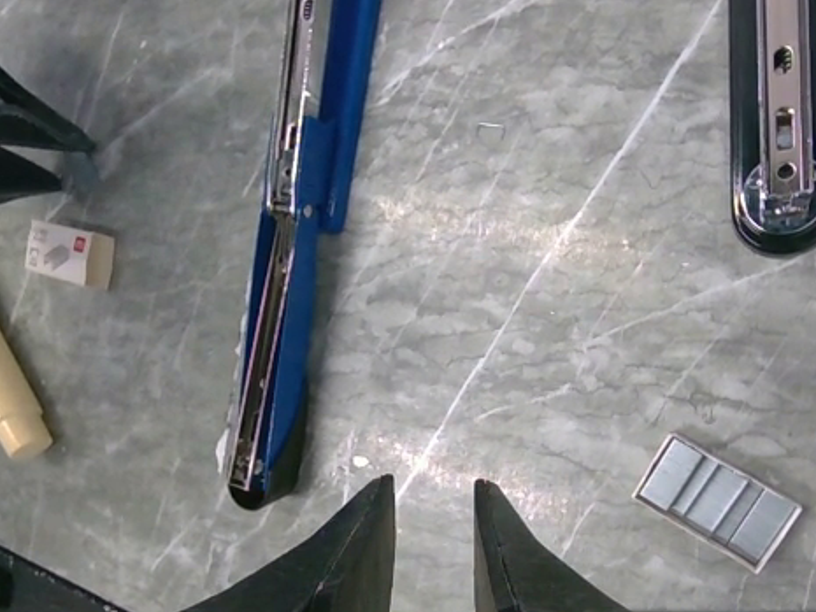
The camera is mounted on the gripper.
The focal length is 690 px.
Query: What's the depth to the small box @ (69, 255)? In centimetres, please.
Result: 38.8 centimetres.
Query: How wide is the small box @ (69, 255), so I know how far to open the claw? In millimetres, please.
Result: 29 millimetres or so.
